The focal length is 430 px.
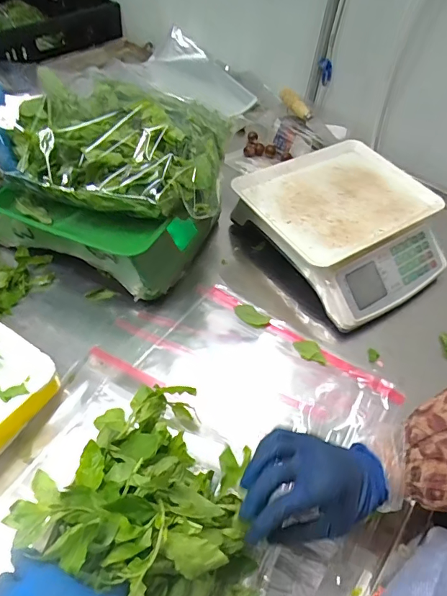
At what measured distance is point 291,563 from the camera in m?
0.424

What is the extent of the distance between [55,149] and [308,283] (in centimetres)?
37.0

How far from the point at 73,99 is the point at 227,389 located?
1.385ft

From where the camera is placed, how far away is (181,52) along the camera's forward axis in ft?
3.444

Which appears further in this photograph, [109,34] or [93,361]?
[109,34]

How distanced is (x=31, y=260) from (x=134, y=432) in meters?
0.322

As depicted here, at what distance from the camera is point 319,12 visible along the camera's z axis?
778mm

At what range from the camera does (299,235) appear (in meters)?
0.603

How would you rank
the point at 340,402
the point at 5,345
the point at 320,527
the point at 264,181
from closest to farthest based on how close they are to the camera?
the point at 320,527, the point at 5,345, the point at 340,402, the point at 264,181

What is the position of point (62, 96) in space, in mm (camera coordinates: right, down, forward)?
(-209, -261, 569)

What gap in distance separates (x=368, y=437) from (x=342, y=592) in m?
0.146

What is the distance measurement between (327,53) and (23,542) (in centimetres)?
90.5

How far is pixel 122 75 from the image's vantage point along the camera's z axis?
1.051 m

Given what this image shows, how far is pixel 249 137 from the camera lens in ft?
2.968

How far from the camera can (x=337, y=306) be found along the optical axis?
594mm

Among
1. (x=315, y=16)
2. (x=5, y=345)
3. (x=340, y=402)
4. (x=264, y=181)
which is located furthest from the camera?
(x=315, y=16)

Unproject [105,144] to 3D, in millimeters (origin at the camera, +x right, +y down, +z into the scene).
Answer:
(-140, -182, 519)

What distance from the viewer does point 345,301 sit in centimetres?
58.5

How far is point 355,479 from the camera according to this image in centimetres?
37.9

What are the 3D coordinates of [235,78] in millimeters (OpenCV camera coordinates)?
(29, -515, 1020)

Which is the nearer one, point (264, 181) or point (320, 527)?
point (320, 527)

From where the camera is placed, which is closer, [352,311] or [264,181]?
[352,311]

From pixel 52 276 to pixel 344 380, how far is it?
43.0 cm
